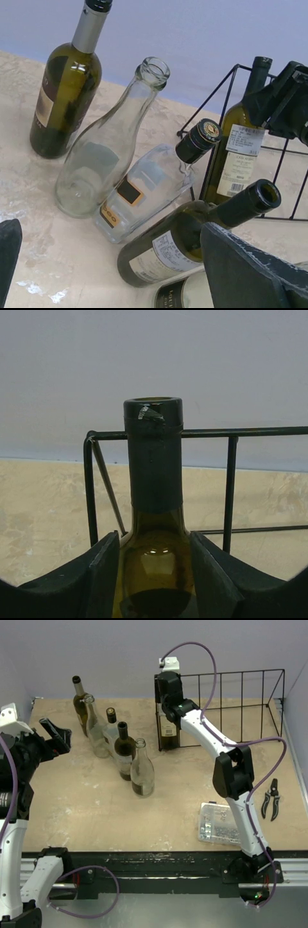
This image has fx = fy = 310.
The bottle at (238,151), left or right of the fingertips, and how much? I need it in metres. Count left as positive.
-0.201
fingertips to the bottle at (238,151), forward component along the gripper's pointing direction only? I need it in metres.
0.306
